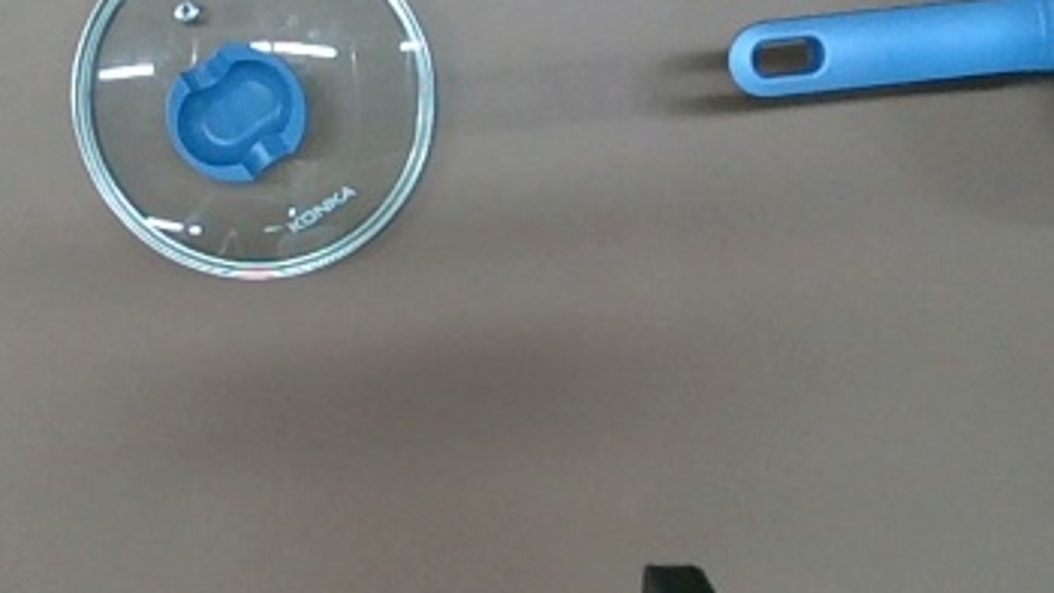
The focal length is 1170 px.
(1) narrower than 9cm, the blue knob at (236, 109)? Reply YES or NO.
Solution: YES
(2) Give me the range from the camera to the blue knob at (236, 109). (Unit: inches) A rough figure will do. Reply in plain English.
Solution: Relative to the camera, the blue knob at (236, 109) sits at a depth of 20in.
